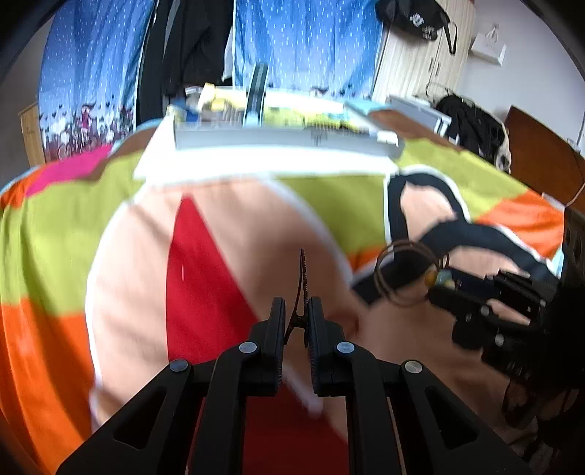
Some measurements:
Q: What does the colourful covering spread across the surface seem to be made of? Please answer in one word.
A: Fabric
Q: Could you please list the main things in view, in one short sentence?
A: A colourful patterned cloth, a white open container with items in it, blue curtains, dark hanging items and black gripper parts are in view.
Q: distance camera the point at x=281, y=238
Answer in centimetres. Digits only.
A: 22.6
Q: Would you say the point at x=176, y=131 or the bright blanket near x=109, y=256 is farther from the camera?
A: point at x=176, y=131
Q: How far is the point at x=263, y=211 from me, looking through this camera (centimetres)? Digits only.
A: 22.8
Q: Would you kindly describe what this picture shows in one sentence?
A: Black gripper parts reach over a surface covered in a brightly patterned cloth, with a white container of assorted items at the far side in front of a blue-curtained window.
